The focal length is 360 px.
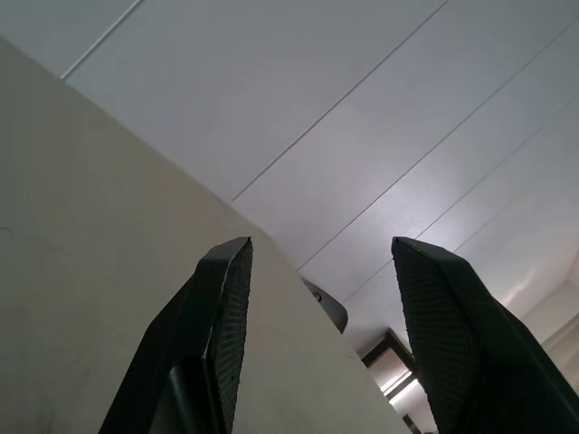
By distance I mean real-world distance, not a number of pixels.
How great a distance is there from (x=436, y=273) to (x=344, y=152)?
0.834 meters

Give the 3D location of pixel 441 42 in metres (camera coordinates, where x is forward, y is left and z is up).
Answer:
(0.814, -0.349, 0.410)

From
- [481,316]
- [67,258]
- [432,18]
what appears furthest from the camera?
[432,18]

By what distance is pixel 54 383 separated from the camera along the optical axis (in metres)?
0.147

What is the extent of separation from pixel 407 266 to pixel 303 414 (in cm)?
27.2

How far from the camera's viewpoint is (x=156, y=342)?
0.064m

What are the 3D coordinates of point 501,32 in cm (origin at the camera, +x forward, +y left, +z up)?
(86.1, -52.0, 46.0)

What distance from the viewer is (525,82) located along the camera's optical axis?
967 millimetres

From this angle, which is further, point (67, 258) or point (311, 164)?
point (311, 164)

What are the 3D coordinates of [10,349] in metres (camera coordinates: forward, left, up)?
(0.144, 0.115, -0.054)

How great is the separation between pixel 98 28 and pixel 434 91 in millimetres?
749

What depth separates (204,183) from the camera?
0.752 meters

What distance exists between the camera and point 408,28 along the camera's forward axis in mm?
775

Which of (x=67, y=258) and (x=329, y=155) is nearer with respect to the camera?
(x=67, y=258)

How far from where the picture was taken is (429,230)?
115.8 centimetres

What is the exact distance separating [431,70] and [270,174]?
46.3cm

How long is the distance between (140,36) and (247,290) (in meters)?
0.548

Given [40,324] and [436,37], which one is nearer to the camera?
[40,324]

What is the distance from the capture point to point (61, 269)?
0.678 feet

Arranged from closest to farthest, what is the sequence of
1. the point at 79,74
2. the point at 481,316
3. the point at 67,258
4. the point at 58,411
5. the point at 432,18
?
the point at 481,316
the point at 58,411
the point at 67,258
the point at 79,74
the point at 432,18

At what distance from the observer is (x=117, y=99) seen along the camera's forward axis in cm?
54.6

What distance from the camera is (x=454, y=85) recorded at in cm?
90.1

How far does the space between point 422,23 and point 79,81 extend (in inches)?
27.46
